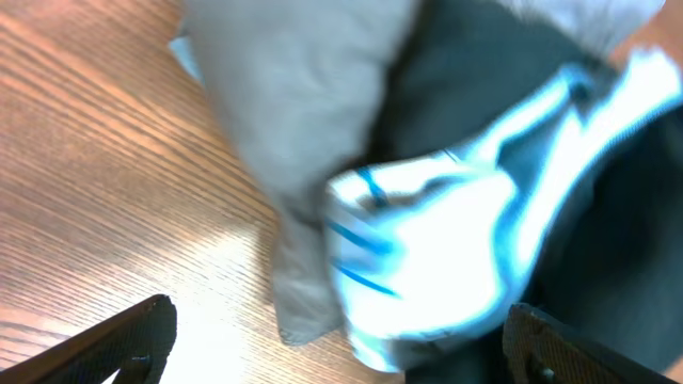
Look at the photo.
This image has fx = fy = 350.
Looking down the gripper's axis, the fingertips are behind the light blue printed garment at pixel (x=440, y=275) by 6.4 centimeters.
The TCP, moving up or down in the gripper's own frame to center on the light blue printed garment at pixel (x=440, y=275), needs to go 3.9 centimeters down.
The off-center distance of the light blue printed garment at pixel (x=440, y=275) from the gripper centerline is 4.8 centimeters to the right.
